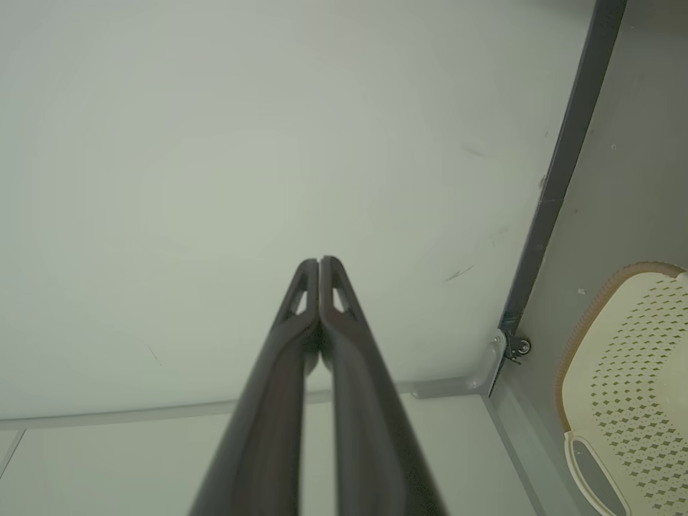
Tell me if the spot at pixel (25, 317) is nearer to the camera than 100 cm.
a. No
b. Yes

b

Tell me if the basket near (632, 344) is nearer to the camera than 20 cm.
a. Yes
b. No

b

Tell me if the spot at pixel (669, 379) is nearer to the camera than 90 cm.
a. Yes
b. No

a

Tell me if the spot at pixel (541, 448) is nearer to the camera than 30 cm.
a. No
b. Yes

a

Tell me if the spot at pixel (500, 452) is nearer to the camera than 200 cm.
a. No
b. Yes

b

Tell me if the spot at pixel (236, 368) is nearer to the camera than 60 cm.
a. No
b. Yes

a

